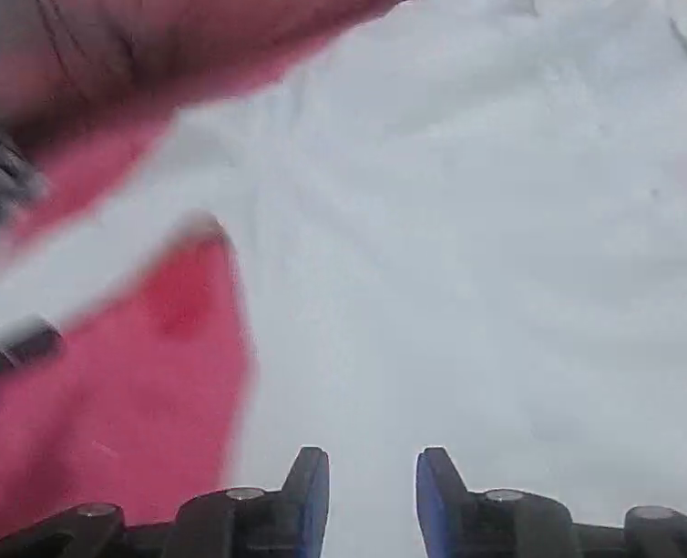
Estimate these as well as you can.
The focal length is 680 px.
What's the depth of the spot at x=35, y=120 in this frame? Answer: approx. 23.0 in
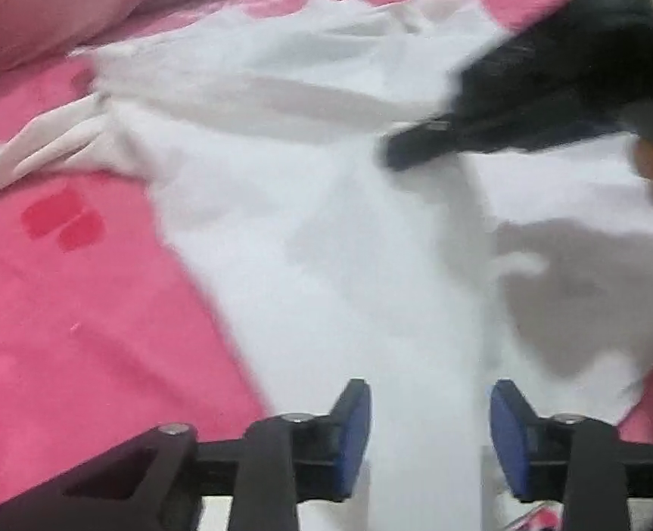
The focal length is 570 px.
What's the depth of the spot at x=2, y=217 in this frame? Answer: approx. 13.4 in
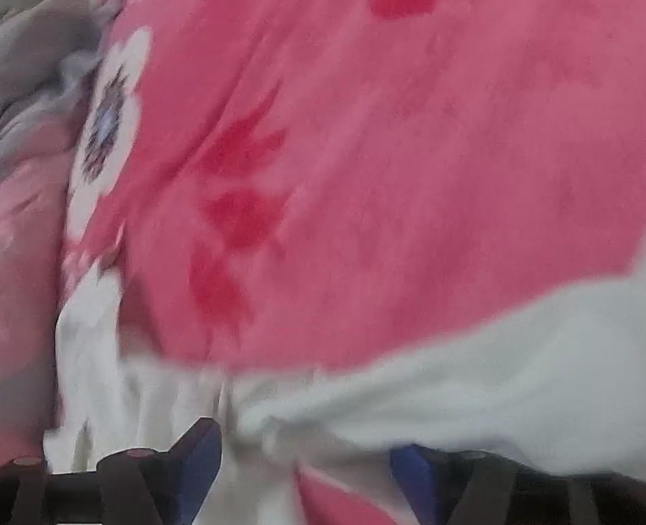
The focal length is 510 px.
What's the depth of the spot at x=361, y=484 in this frame? Answer: approx. 5.0 in
